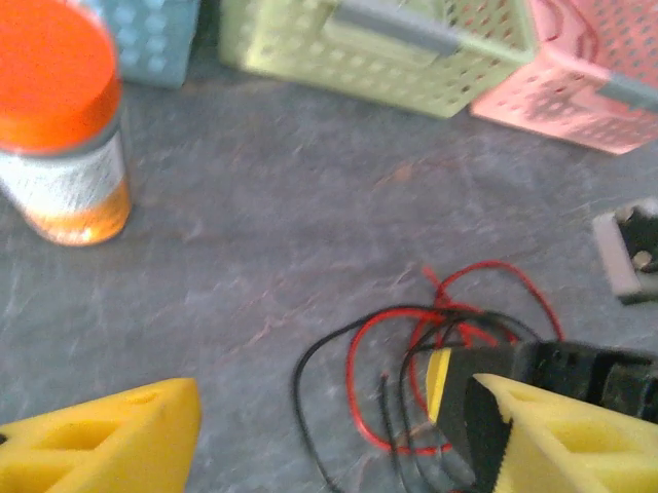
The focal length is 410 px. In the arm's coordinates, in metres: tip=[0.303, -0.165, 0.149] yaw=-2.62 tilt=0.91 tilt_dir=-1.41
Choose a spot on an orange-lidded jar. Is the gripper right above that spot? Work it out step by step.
Orange-lidded jar: at (63, 168)
Where the gripper would land: (227, 404)
Offset right in the image: about -0.078 m
Offset up in the image: about 0.077 m
Image right, in the arm's axes = (cos(yaw), sin(yaw)) = (cos(-2.62), sin(-2.62)) = (-0.867, -0.498)
Image up, in the arm's axes = (-sin(yaw), cos(yaw)) = (0.498, -0.867)
Move = offset right * image right + offset up * image up = -0.078 * (-0.867, -0.498) + 0.077 * (0.498, -0.867) = (0.106, -0.028) m
New position = tip + move = (0.303, -0.165) + (0.106, -0.028) = (0.409, -0.193) m
Distance to move = sqrt(0.106^2 + (-0.028)^2) = 0.110 m
Lined up (within 0.02 m)? 0.110 >= 0.02, so no
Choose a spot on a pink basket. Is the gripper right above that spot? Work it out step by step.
Pink basket: at (588, 89)
Where the gripper would land: (227, 404)
Offset right in the image: about 0.241 m
Offset up in the image: about 0.221 m
Image right, in the arm's axes = (cos(yaw), sin(yaw)) = (cos(-2.62), sin(-2.62)) = (-0.867, -0.498)
Image up, in the arm's axes = (-sin(yaw), cos(yaw)) = (0.498, -0.867)
Move = offset right * image right + offset up * image up = 0.241 * (-0.867, -0.498) + 0.221 * (0.498, -0.867) = (-0.099, -0.312) m
New position = tip + move = (0.303, -0.165) + (-0.099, -0.312) = (0.204, -0.477) m
Distance to move = sqrt((-0.099)^2 + (-0.312)^2) = 0.327 m
Lined up (within 0.02 m)? 0.327 >= 0.02, so no
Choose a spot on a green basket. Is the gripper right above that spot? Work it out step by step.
Green basket: at (418, 55)
Where the gripper would land: (227, 404)
Offset right in the image: about 0.094 m
Offset up in the image: about 0.210 m
Image right, in the arm's axes = (cos(yaw), sin(yaw)) = (cos(-2.62), sin(-2.62)) = (-0.867, -0.498)
Image up, in the arm's axes = (-sin(yaw), cos(yaw)) = (0.498, -0.867)
Move = offset right * image right + offset up * image up = 0.094 * (-0.867, -0.498) + 0.210 * (0.498, -0.867) = (0.023, -0.229) m
New position = tip + move = (0.303, -0.165) + (0.023, -0.229) = (0.326, -0.394) m
Distance to move = sqrt(0.023^2 + (-0.229)^2) = 0.230 m
Lined up (within 0.02 m)? 0.230 >= 0.02, so no
